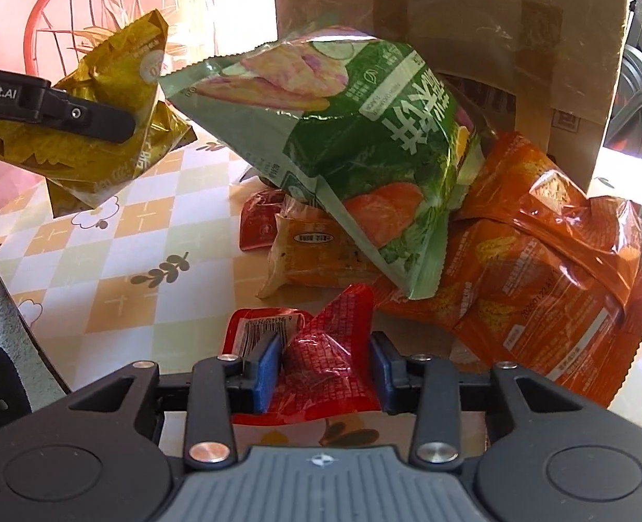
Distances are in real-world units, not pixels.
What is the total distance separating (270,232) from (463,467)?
0.24 metres

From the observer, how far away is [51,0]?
1.176 ft

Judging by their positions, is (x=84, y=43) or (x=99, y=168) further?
(x=84, y=43)

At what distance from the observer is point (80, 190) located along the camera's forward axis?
195 mm

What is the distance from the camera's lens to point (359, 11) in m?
0.25

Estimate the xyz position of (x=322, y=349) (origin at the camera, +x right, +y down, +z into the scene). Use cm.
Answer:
(0.0, 2.9, 12.6)

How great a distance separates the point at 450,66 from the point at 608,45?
118mm

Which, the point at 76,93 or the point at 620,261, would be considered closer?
the point at 620,261

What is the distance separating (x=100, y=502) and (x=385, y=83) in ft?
0.60

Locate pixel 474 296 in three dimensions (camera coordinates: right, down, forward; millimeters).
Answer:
(65, 16, 156)

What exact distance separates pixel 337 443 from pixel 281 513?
0.443 ft

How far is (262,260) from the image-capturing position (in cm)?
27.2

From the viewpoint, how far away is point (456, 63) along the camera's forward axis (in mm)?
238

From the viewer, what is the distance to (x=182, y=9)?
572 millimetres

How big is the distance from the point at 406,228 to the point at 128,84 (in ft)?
0.53

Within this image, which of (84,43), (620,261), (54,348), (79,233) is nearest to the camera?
(620,261)

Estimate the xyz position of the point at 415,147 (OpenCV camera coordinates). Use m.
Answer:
(0.044, -0.052, 0.170)

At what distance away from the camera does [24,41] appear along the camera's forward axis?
0.36m

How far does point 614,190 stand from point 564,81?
196mm

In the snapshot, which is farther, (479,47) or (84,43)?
(84,43)

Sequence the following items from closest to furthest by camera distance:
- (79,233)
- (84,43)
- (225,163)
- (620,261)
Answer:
(620,261) < (79,233) < (225,163) < (84,43)

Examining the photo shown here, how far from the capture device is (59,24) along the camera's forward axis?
39.2cm

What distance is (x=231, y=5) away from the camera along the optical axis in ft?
2.18
